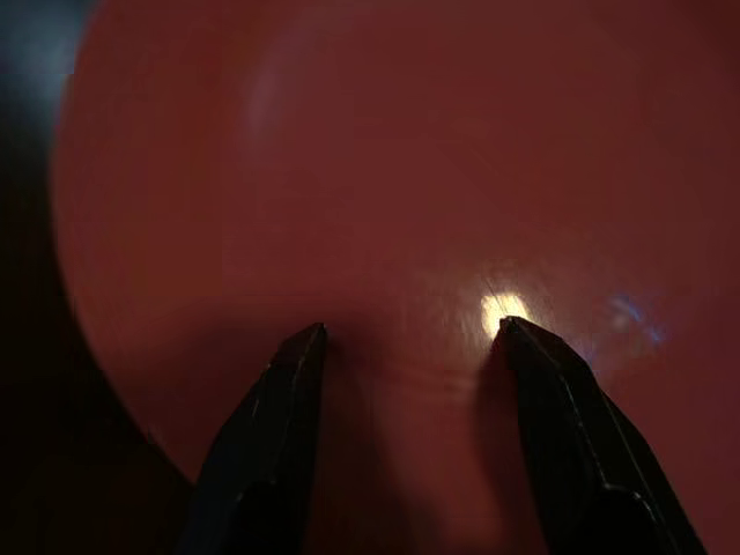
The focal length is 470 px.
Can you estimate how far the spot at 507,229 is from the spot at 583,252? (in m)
Roughly 0.02 m in a straight line.
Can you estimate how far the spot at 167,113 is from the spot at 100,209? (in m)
Roughly 0.03 m in a straight line.
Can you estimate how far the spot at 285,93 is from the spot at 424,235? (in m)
Roughly 0.05 m in a straight line.
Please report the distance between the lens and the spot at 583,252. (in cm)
That's 11 cm.
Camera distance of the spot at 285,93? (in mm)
I'd estimate 121 mm.
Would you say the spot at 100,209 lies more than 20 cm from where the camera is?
no
